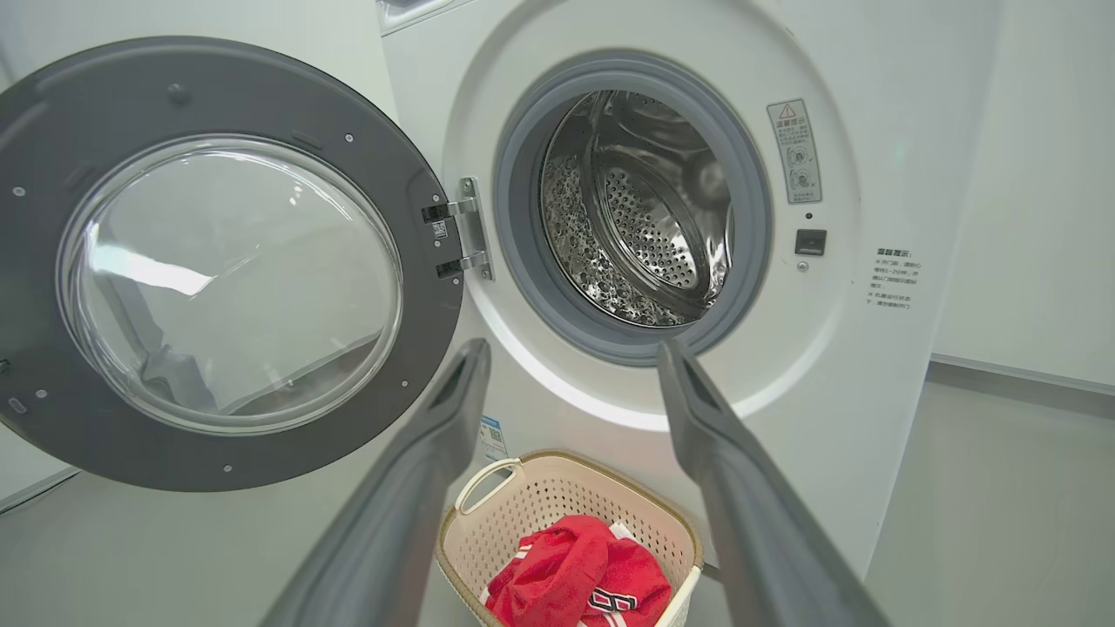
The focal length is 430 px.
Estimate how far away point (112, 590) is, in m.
0.656
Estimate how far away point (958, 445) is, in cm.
73.2
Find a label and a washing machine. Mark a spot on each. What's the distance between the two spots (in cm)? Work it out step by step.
Label: pixel (787, 114), depth ≈ 32.1 cm
Washing machine: pixel (284, 155), depth ≈ 40.9 cm
Offset in the image plane ≈ 44.1 cm
Depth offset = 40.9 - 32.1 = 8.8 cm
Straight-line distance = √(offset in the image plane² + depth offset²) = √(44.1² + 8.8²) = 45.0 cm
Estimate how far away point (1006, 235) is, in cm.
69.7
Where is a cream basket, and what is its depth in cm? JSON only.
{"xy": [559, 484], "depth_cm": 65.1}
